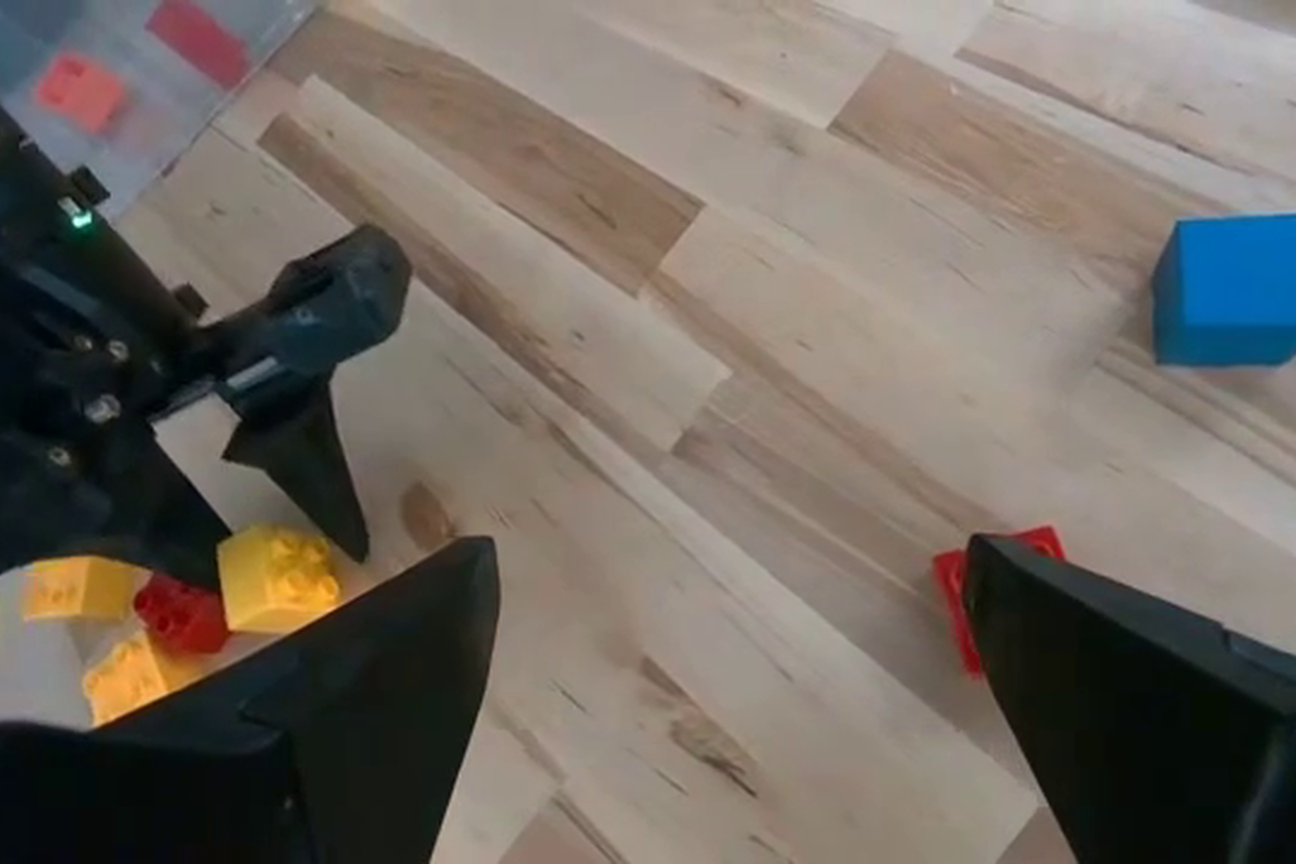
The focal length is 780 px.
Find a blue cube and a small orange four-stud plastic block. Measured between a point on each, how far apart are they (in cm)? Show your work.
Blue cube: pixel (1242, 286), depth ≈ 18.7 cm
Small orange four-stud plastic block: pixel (80, 92), depth ≈ 44.6 cm
Difference in the image plane ≈ 50.6 cm
Depth difference = 44.6 - 18.7 = 25.9 cm
Distance = √(difference in the image plane² + depth difference²) = √(50.6² + 25.9²) = 56.8 cm
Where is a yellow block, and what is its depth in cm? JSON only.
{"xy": [277, 562], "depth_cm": 26.9}
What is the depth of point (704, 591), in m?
0.242
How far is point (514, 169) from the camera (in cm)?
31.7
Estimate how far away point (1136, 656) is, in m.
0.073
